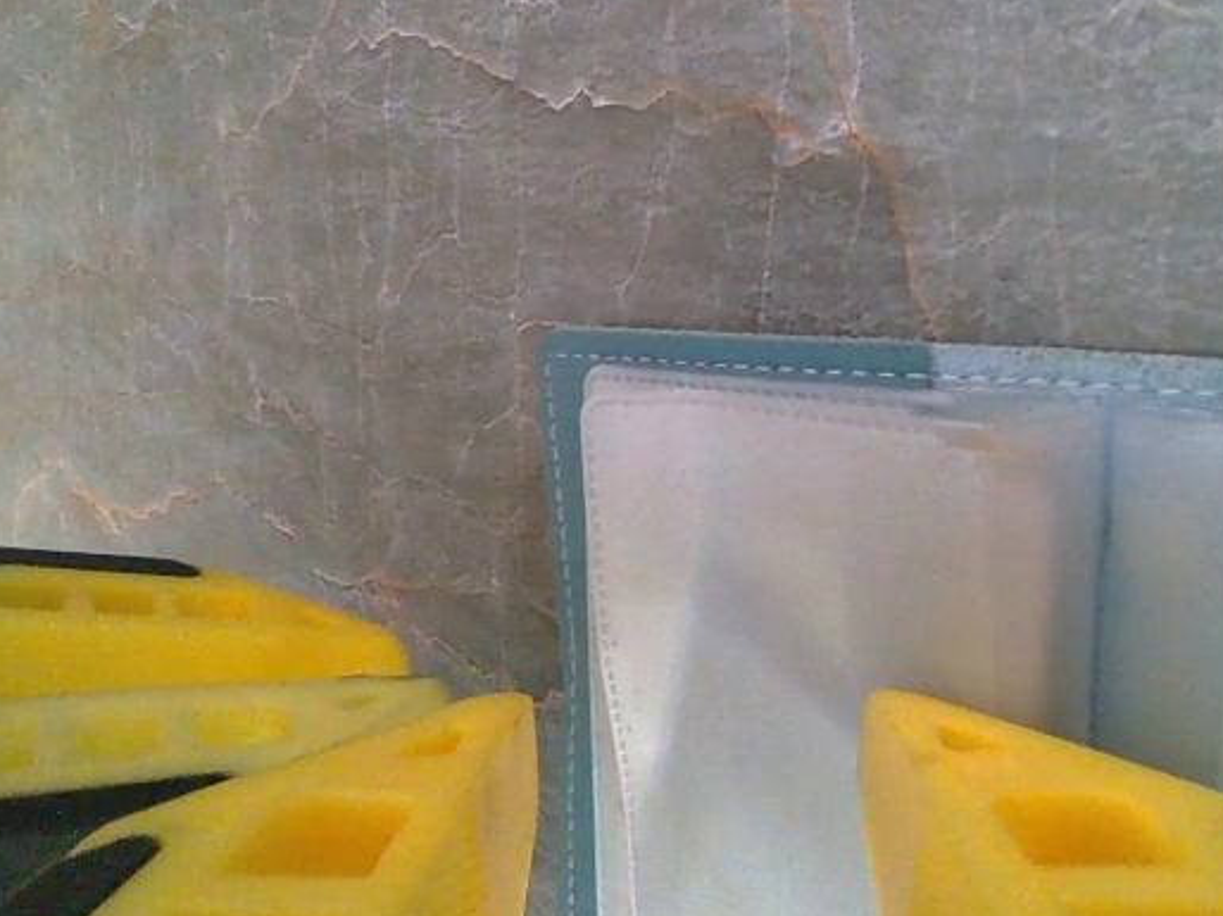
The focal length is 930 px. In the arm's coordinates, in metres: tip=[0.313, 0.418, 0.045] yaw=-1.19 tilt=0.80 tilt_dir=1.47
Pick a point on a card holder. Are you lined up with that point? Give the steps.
Card holder: at (829, 536)
Going straight down, the gripper lands at: (800, 680)
Error right in the image ≈ 0.004 m
Error up in the image ≈ 0.018 m
Image right, in the arm's axes = (cos(yaw), sin(yaw)) = (cos(-1.19), sin(-1.19)) = (0.372, -0.928)
Image up, in the arm's axes = (-sin(yaw), cos(yaw)) = (0.928, 0.372)
Move = error right × image right + error up × image up = 0.004 × (0.372, -0.928) + 0.018 × (0.928, 0.372) = (0.018, 0.003) m
New position = tip + move = (0.313, 0.418) + (0.018, 0.003) = (0.331, 0.421) m
Length of the move = √(0.018² + 0.003²) = 0.018 m
Lined up (within 0.02 m)? 0.018 < 0.02, so yes
